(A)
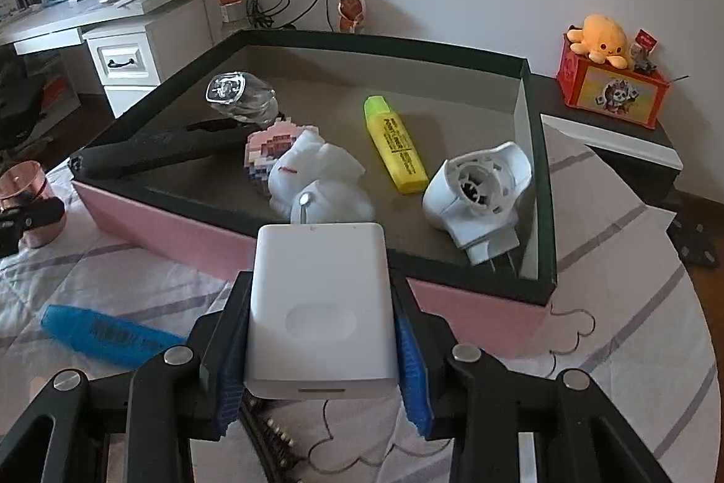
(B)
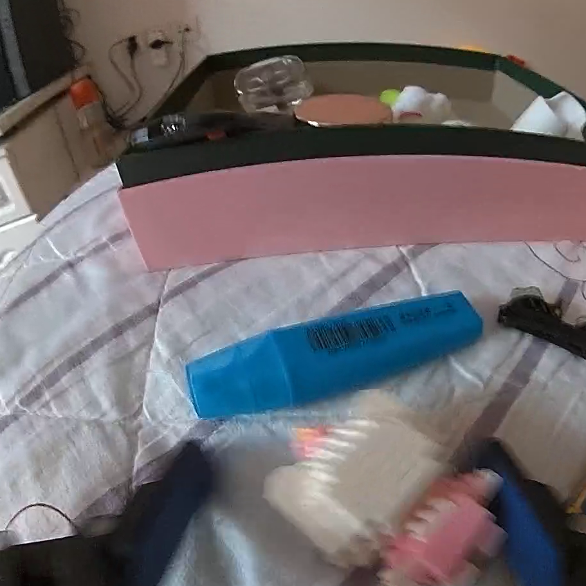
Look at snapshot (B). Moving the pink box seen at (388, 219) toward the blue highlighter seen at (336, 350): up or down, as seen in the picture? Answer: down
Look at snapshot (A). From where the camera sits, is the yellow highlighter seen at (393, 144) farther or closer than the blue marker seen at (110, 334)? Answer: farther
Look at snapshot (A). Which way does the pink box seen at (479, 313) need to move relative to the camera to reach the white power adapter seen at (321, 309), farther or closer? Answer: closer
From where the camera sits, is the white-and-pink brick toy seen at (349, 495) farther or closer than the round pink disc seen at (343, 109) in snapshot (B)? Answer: closer
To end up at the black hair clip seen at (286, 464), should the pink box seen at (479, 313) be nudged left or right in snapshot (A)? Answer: left
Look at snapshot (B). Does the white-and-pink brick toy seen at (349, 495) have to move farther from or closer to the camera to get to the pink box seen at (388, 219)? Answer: farther
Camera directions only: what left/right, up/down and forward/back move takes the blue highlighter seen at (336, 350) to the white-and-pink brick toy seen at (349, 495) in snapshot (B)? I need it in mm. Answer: 3 millimeters to the right; 31 millimeters down; 37 millimeters back
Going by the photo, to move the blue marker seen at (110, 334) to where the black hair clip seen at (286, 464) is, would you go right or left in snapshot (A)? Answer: right
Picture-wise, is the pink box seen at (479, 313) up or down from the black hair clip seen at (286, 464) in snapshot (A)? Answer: up
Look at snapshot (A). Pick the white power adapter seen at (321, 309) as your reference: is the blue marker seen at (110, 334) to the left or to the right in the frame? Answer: left
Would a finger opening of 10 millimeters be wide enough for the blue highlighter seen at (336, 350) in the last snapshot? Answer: no
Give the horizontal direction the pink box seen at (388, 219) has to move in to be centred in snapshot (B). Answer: left
